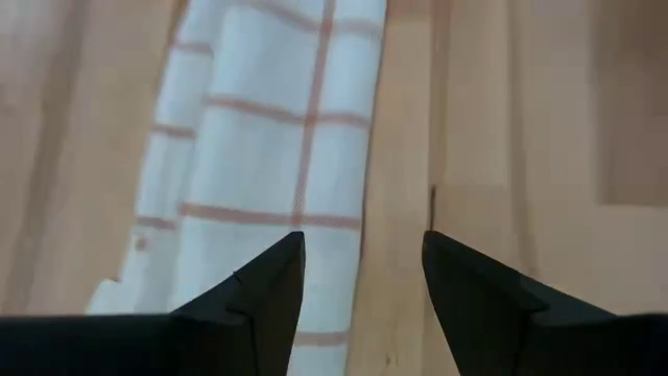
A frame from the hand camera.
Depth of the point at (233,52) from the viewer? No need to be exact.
Estimated at 22 centimeters.
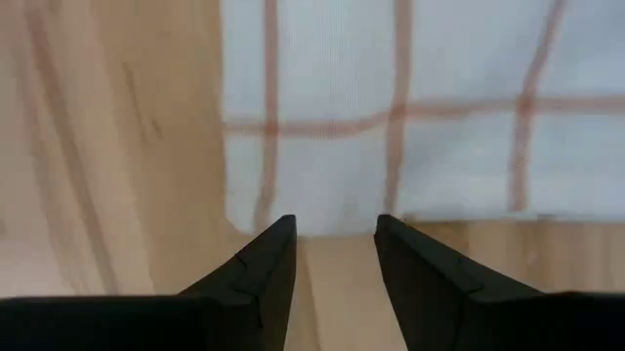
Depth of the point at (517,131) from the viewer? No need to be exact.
Estimated at 14 centimeters.
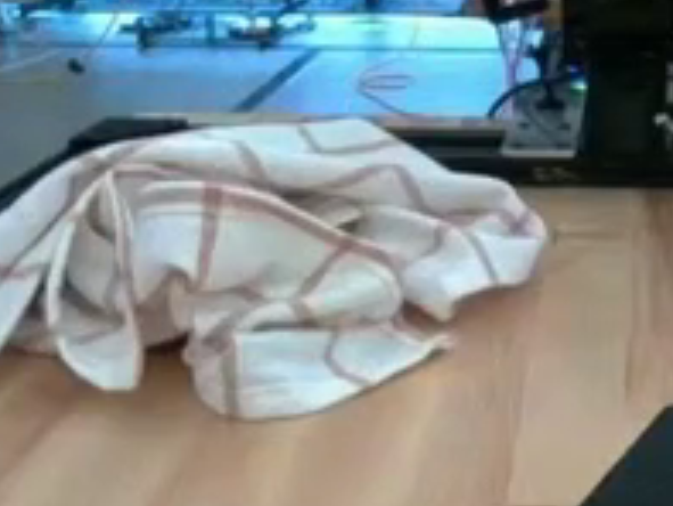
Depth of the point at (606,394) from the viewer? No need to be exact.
Estimated at 49 centimeters.
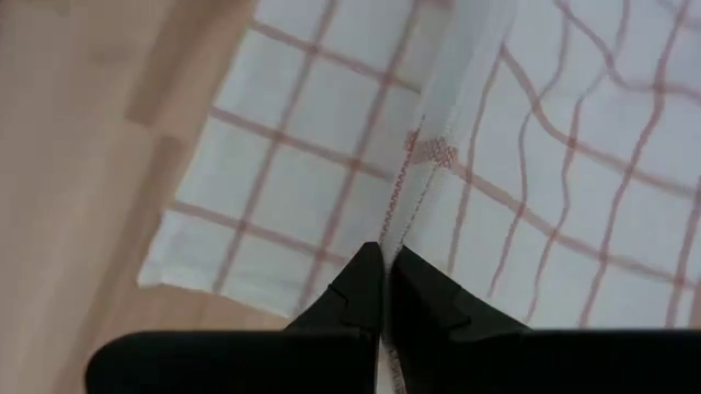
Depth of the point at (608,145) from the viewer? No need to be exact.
Estimated at 25 centimeters.
